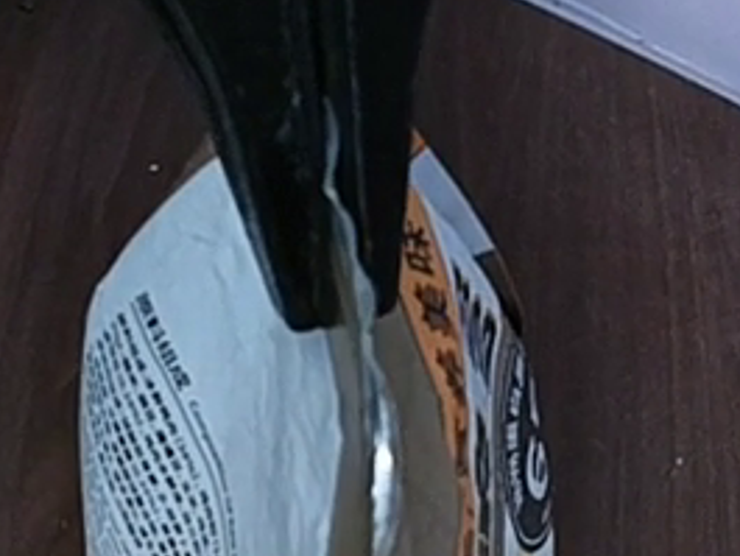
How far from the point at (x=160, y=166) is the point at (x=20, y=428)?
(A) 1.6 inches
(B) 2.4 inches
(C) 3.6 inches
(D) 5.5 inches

D

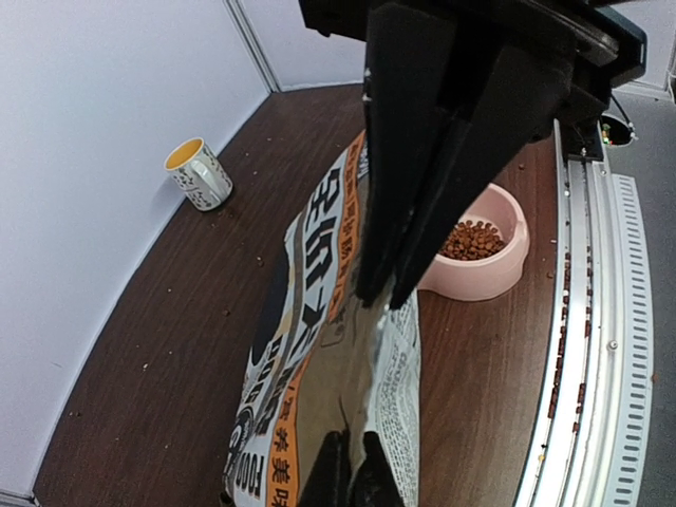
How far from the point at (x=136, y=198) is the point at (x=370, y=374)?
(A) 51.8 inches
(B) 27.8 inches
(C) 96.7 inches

B

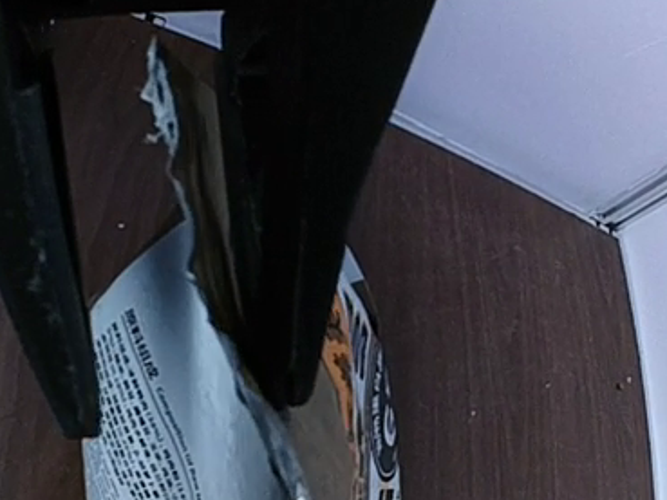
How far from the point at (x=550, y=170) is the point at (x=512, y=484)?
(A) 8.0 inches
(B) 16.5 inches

B

